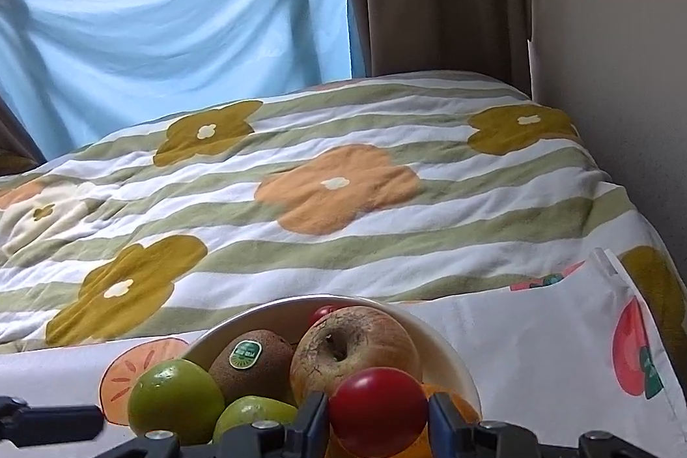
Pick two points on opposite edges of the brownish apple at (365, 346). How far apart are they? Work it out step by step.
True size ≈ 6.5 cm
Edge pixels: (291, 361), (411, 338)
Size in the image = √((411 − 291)² + (361 − 338)²) = 122 px
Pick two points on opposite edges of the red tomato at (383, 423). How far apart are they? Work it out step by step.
True size ≈ 2.7 cm
Edge pixels: (361, 370), (396, 453)
Size in the image = √((396 − 361)² + (453 − 370)²) = 90 px
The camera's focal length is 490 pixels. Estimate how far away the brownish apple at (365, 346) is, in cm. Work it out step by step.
Distance = focal length × true size / size in the image = 490 × 6.5 / 122 = 26.1 cm
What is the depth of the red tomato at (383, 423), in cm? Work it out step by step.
Distance = focal length × true size / size in the image = 490 × 2.7 / 90 = 14.7 cm
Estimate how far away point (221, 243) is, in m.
0.75
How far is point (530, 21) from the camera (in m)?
1.18
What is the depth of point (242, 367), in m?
0.28
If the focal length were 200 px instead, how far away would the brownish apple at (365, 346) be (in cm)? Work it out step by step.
Distance = focal length × true size / size in the image = 200 × 6.5 / 122 = 10.7 cm
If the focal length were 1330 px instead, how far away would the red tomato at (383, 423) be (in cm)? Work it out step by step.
Distance = focal length × true size / size in the image = 1330 × 2.7 / 90 = 39.9 cm
